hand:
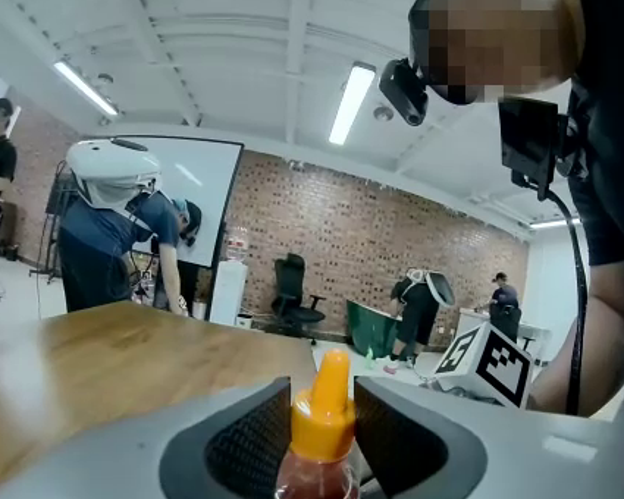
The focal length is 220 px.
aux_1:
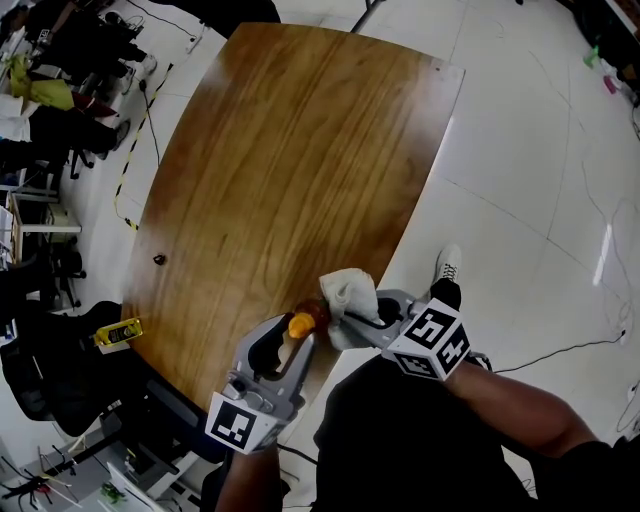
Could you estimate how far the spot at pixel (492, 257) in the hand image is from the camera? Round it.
Depth: 3.7m.

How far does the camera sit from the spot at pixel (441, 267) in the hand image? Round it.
3.6m, roughly.

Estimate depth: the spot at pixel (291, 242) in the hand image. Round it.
It's 3.3m away.

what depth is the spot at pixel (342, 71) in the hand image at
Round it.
Roughly 2.0m from the viewpoint.

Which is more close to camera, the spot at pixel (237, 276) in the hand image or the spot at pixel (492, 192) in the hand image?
The nearer one is the spot at pixel (237, 276) in the hand image.

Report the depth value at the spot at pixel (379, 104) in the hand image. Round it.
Its depth is about 2.4m.

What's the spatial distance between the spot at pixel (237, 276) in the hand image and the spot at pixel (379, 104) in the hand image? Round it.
About 2.8m apart.

